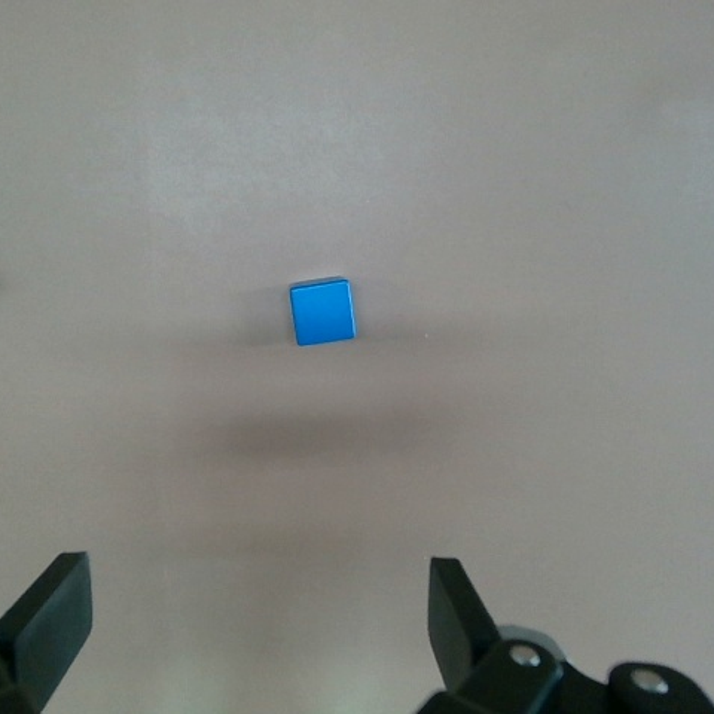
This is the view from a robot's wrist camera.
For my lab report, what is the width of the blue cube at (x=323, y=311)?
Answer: 4.9 cm
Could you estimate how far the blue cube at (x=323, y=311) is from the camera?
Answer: 47.9 cm
